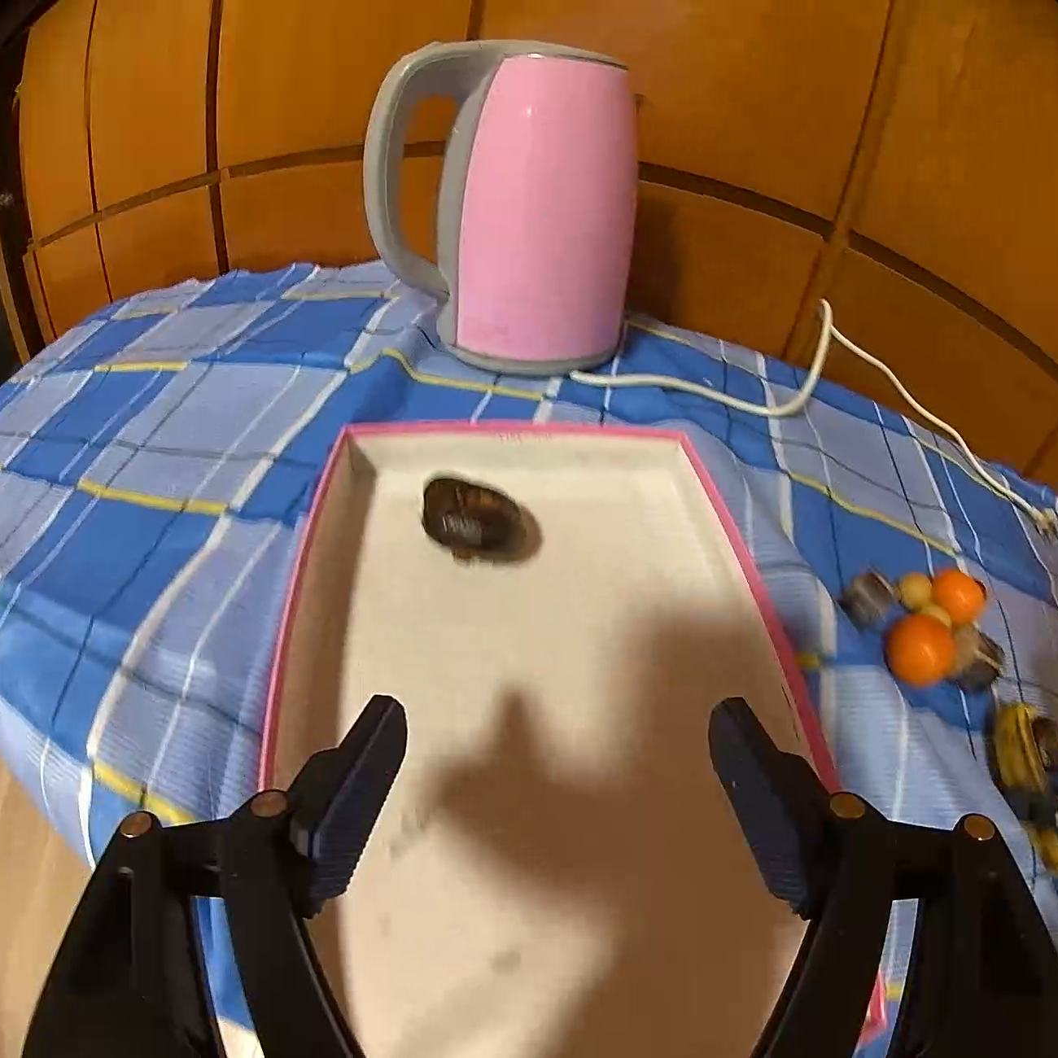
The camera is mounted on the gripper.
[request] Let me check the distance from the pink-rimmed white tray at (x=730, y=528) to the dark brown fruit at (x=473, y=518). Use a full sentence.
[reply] As the crow flies, the pink-rimmed white tray at (x=730, y=528) to the dark brown fruit at (x=473, y=518) is 12 cm.
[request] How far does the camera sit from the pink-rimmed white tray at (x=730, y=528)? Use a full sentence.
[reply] Seen from the camera, the pink-rimmed white tray at (x=730, y=528) lies at a depth of 23 cm.
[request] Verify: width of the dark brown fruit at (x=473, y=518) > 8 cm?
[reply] No
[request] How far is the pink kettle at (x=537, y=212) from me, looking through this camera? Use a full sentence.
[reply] The depth at the pink kettle at (x=537, y=212) is 25 cm.
